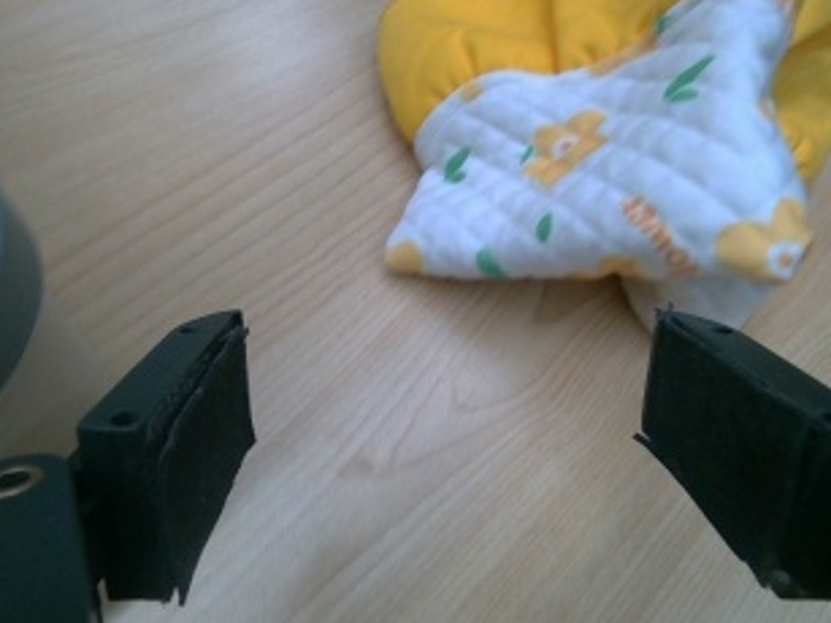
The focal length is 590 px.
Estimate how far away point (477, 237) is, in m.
0.180
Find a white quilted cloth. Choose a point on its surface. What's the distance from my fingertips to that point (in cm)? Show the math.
Where the fingertips would meet: pixel (437, 353), depth ≈ 11.4 cm
White quilted cloth: pixel (607, 169), depth ≈ 16.2 cm
Forward = object depth - fingertip depth = 16.2 - 11.4 = 4.8 cm
Right of the fingertips ≈ 5.1 cm
Down from the fingertips ≈ -4.8 cm
Total distance = √(forward² + right² + down²) = √(4.8² + 5.1² + (-4.8)²) = 8.5 cm
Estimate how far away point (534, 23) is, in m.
0.216
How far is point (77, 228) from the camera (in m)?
0.212
